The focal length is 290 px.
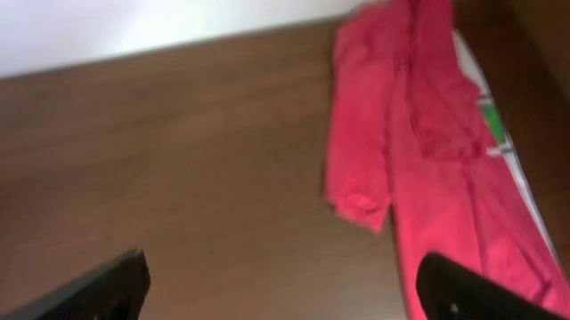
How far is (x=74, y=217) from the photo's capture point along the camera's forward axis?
33.3 centimetres

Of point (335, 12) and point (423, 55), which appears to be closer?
point (423, 55)

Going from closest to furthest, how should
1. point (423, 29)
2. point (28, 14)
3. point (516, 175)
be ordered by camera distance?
point (28, 14)
point (516, 175)
point (423, 29)

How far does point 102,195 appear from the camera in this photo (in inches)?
13.50

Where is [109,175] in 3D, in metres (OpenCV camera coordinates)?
(-0.212, 0.020, 0.351)

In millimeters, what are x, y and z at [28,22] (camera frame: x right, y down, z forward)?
(-289, -155, 326)

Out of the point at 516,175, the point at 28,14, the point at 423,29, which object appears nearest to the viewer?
the point at 28,14

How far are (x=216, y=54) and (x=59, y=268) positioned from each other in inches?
12.79

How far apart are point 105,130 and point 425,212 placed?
0.410m

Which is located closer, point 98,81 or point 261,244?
point 261,244

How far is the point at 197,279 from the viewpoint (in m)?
0.319

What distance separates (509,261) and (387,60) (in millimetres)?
293

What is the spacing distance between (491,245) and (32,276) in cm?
51.8

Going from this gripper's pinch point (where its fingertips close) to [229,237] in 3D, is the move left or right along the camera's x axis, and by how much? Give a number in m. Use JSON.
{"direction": "left", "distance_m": 0.061}

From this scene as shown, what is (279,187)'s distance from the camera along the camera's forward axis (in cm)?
35.6

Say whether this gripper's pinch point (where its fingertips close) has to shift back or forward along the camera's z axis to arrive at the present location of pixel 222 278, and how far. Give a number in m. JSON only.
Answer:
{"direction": "forward", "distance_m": 0.225}

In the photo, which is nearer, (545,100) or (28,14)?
(28,14)

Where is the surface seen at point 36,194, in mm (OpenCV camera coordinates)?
(-292, 41, 339)

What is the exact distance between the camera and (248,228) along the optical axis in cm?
33.9

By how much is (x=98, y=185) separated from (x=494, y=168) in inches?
19.54

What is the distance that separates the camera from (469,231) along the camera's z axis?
338 mm

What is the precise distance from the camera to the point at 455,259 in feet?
1.079

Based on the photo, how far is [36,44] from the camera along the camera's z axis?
13.96 inches

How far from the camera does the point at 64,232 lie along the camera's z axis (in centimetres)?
32.8

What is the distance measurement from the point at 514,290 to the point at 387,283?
0.143 metres

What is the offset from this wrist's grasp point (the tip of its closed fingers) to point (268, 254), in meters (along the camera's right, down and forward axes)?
(-0.016, 0.074, 0.236)

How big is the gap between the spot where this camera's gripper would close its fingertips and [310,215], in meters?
0.257
